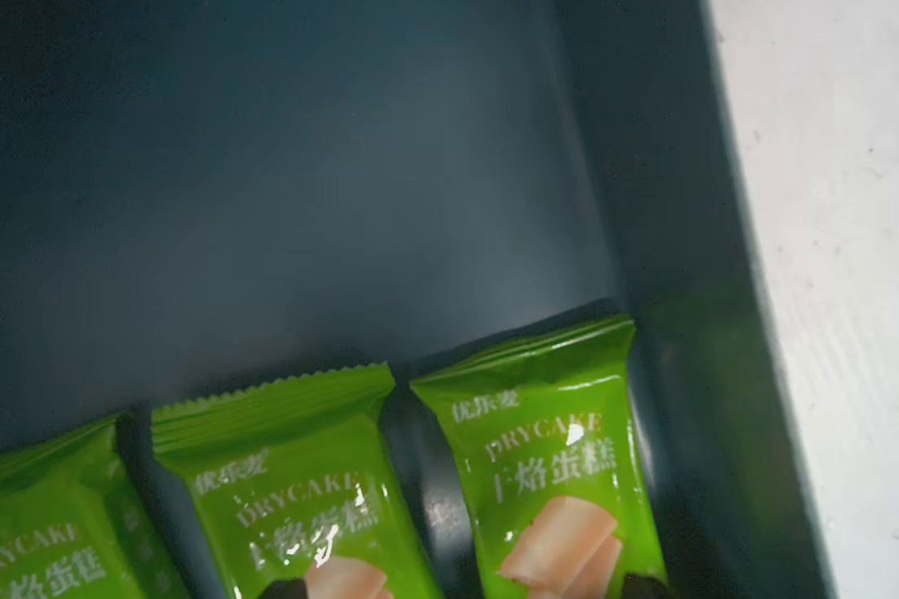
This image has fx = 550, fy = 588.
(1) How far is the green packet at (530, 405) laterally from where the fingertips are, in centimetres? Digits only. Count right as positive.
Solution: 2.7
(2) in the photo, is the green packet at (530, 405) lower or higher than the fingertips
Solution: higher
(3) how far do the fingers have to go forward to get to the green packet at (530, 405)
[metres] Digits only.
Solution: 0.036
